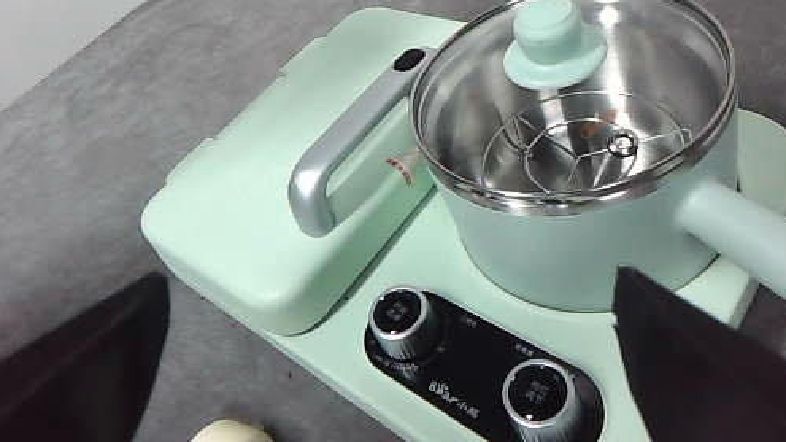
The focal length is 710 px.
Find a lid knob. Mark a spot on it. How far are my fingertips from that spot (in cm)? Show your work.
Where the fingertips would meet: at (396, 293), depth: about 12.3 cm
Lid knob: at (556, 51), depth: about 32.8 cm
Ahead = object depth - fingertip depth = 32.8 - 12.3 = 20.5 cm
Right of the fingertips: about 7.5 cm
Down from the fingertips: about -6.2 cm
Distance = sqrt(ahead^2 + right^2 + down^2) = sqrt(20.5^2 + 7.5^2 + (-6.2)^2) = 22.7 cm
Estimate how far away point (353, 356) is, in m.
0.39
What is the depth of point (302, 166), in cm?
40.9
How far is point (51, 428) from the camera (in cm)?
8.7
